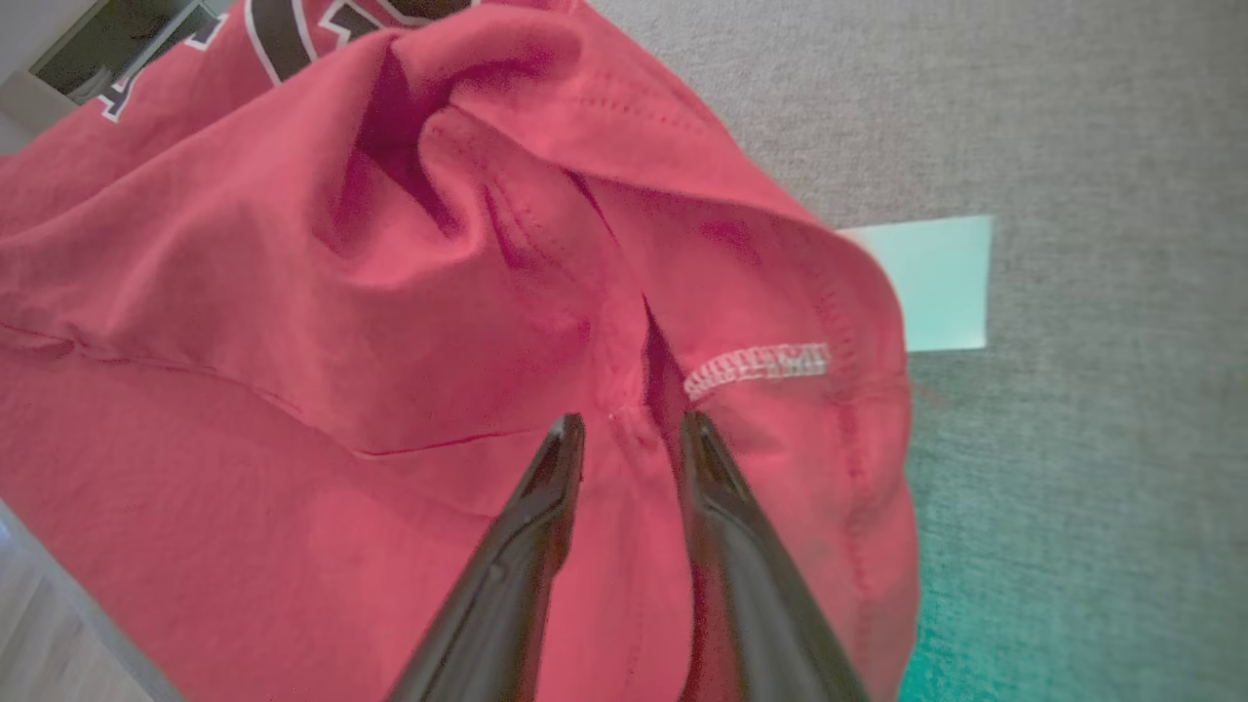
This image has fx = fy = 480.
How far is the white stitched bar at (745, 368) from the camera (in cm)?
10.3
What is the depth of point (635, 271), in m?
0.12
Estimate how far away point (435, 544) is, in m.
0.13
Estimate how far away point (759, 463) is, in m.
0.10
